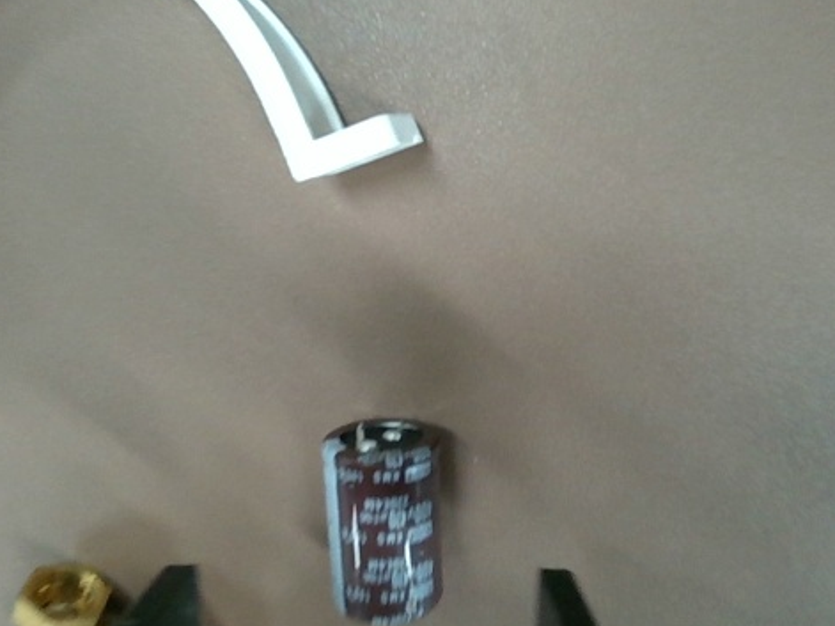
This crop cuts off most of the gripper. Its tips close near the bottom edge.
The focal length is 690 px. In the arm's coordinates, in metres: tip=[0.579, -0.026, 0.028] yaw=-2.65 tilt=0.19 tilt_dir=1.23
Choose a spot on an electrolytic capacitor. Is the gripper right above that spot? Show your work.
Electrolytic capacitor: pixel (387, 520)
Where the gripper would land: (373, 594)
Offset right in the picture ≈ 0.004 m
Offset up in the picture ≈ 0.020 m
Picture right, in the arm's axes = (cos(yaw), sin(yaw)) = (cos(-2.65), sin(-2.65)) = (-0.882, -0.472)
Picture up, in the arm's axes = (-sin(yaw), cos(yaw)) = (0.472, -0.882)
Move = offset right × picture right + offset up × picture up = 0.004 × (-0.882, -0.472) + 0.020 × (0.472, -0.882) = (0.006, -0.020) m
Goal = tip + move = (0.579, -0.026) + (0.006, -0.020) = (0.585, -0.046) m
Length of the move = √(0.006² + (-0.020)²) = 0.021 m
Lined up (within 0.02 m)? 0.021 ≥ 0.02, so no
